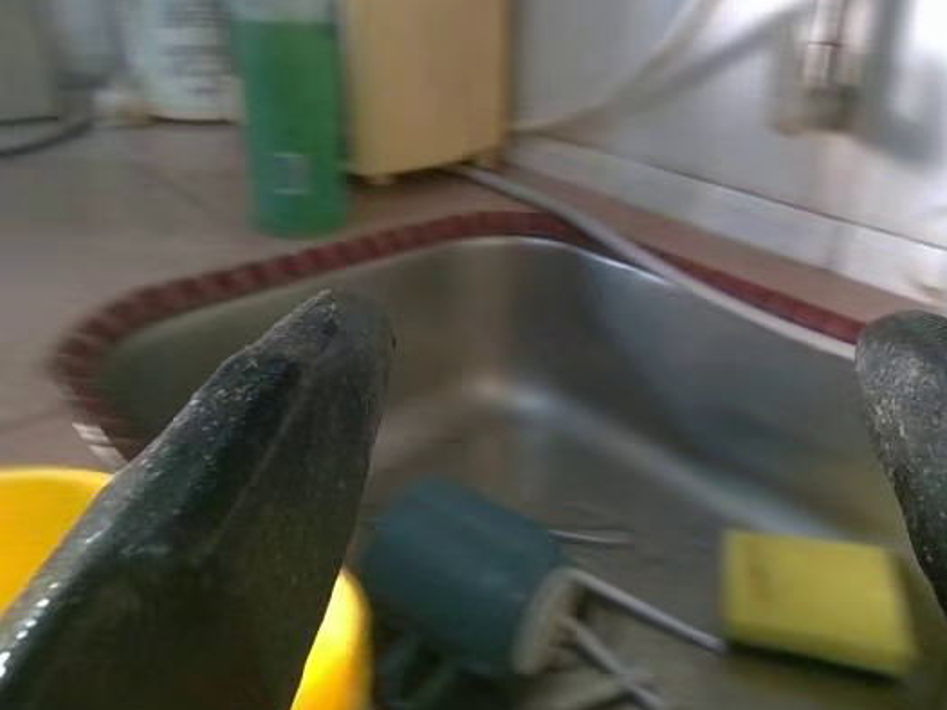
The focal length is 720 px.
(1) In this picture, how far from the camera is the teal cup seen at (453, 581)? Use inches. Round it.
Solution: 14
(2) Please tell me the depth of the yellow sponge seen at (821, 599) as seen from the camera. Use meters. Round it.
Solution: 0.39
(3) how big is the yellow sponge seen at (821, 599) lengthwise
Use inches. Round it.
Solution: 4
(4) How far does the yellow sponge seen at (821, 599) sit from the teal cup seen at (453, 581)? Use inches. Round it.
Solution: 8
